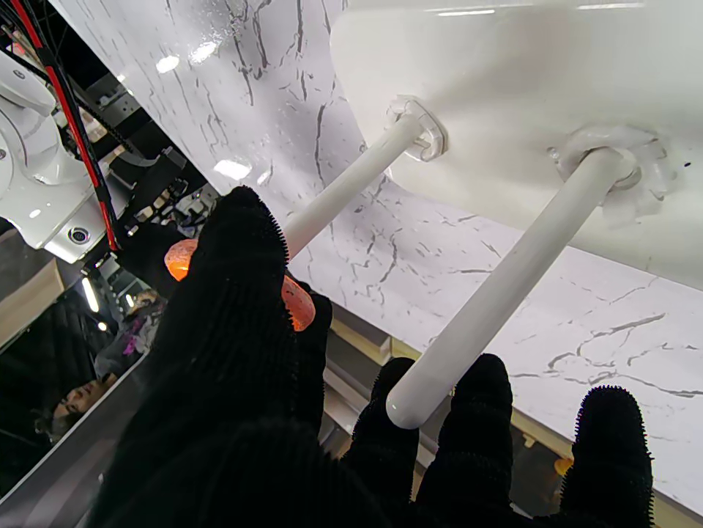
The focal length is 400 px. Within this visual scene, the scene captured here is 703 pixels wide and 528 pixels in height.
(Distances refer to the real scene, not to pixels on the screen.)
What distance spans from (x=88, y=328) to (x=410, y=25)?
5.380 metres

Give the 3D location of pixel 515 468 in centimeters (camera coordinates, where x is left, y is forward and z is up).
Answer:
(-26.1, 61.5, -32.4)

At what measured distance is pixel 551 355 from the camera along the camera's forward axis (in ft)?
0.959

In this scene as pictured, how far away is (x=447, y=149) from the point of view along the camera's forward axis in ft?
0.493

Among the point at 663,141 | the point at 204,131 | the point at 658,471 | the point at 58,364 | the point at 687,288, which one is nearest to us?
the point at 663,141

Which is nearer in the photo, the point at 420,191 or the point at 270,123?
the point at 420,191

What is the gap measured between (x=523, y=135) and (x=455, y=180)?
0.139ft

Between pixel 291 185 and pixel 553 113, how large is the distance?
0.356 m

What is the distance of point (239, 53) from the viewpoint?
0.296 m

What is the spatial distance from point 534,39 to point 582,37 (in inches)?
0.47

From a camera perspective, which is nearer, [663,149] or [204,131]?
[663,149]

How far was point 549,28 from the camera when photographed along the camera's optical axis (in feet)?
0.307

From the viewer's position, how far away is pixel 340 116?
26.1 centimetres

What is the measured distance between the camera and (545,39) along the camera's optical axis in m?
0.096

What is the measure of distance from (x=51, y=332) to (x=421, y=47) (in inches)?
224.57

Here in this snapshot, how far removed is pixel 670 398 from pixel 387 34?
0.251 meters

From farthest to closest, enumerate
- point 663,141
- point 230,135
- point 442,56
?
point 230,135 → point 442,56 → point 663,141

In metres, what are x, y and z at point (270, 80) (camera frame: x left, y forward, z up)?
(0.057, 0.291, 0.130)

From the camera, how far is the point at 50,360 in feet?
14.446

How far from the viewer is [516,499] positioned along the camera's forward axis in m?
0.591

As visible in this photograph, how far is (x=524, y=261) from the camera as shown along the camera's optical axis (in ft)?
0.321

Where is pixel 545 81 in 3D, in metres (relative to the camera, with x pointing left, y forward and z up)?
(-0.051, 0.103, 0.047)
